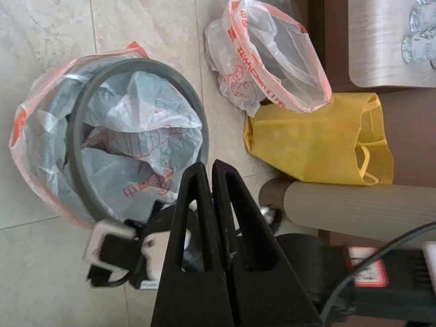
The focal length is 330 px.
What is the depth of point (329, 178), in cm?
89.6
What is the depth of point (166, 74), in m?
0.500
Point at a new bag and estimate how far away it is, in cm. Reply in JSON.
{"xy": [142, 127], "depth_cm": 49.8}
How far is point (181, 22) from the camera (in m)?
0.867
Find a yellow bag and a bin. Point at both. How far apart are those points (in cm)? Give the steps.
Yellow bag: pixel (314, 136), depth ≈ 87.8 cm
Bin: pixel (45, 152), depth ≈ 41.8 cm
Offset in the image plane ≈ 53.5 cm
Depth offset = 87.8 − 41.8 = 46.0 cm
Distance = √(offset in the image plane² + depth offset²) = √(53.5² + 46.0²) = 70.6 cm
